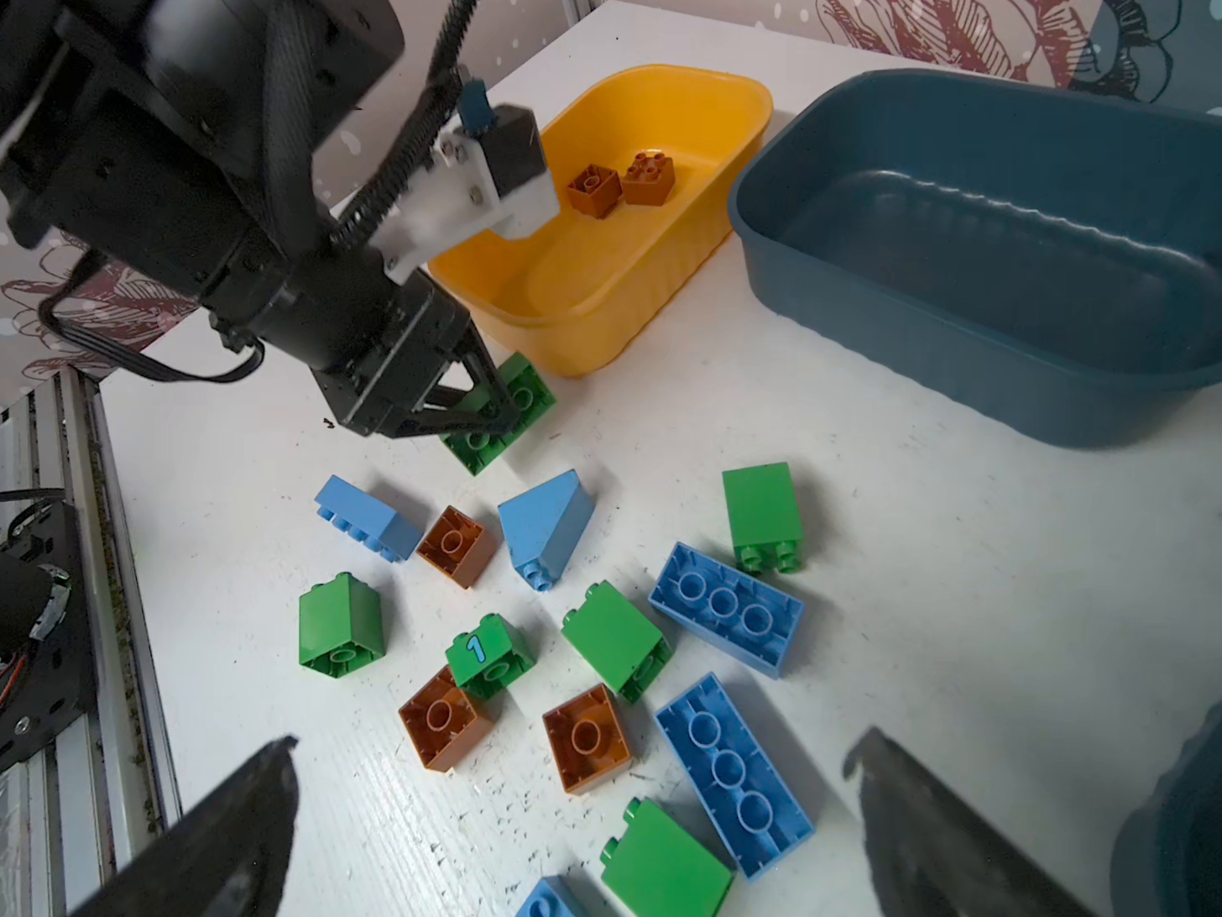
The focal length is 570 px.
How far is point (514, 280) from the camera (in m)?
0.456
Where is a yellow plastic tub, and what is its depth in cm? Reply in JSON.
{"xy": [540, 279], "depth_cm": 44.9}
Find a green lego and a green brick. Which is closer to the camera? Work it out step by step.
Green lego: at (669, 877), depth ≈ 20.7 cm
Green brick: at (339, 608), depth ≈ 31.1 cm
Comparison: 20.7 < 31.1
Closer: green lego
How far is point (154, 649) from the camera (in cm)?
37.5
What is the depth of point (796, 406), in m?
0.327
